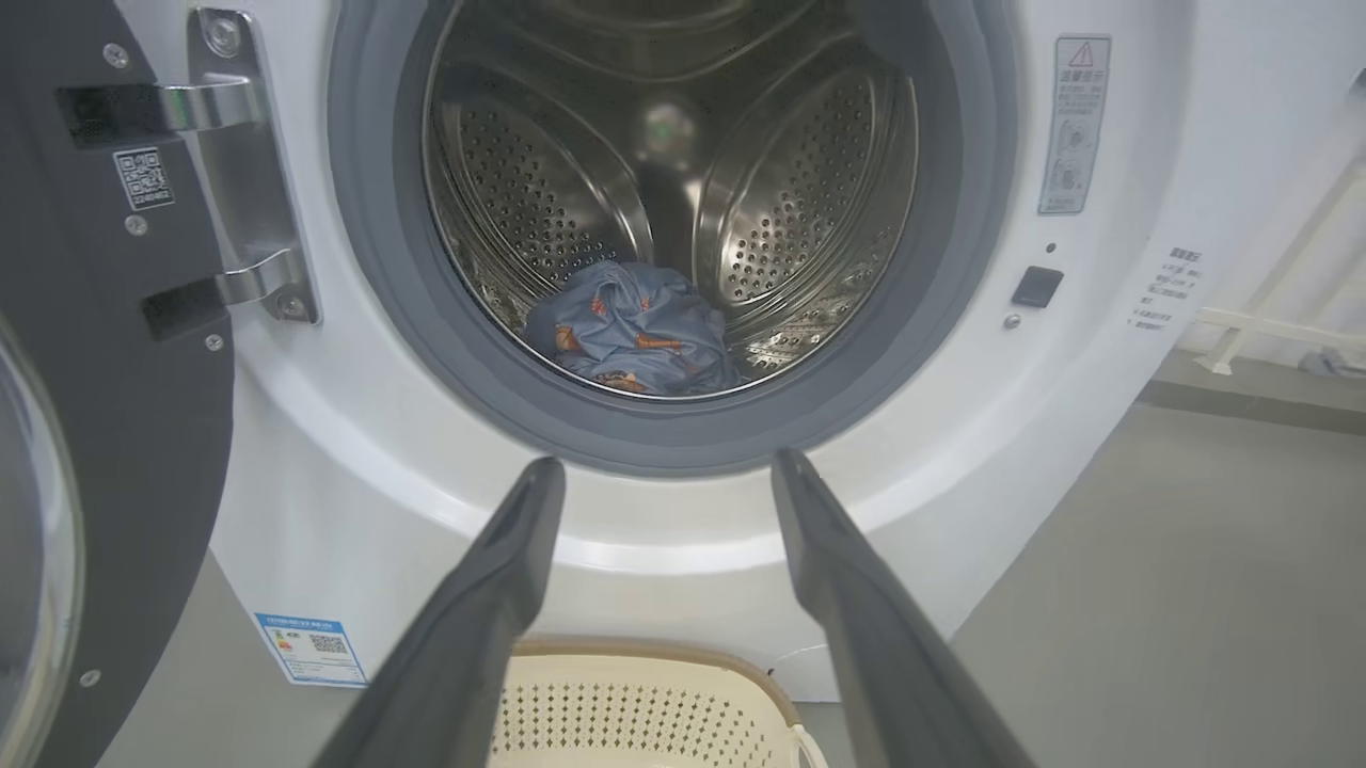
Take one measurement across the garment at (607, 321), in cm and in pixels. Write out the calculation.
True size ~ 16.7 cm
Edge pixels: (534, 307), (724, 345)
Size in the image = sqrt((724 - 534)**2 + (345 - 307)**2) = 194 px
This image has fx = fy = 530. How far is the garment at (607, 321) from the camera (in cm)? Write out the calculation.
Depth = focal length * true size / size in the image = 530 * 16.7 / 194 = 45.6 cm
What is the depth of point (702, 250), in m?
0.587
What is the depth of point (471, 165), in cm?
55.2
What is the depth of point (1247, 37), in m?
0.209
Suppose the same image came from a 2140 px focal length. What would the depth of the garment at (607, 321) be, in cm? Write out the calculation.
Depth = focal length * true size / size in the image = 2140 * 16.7 / 194 = 184.2 cm
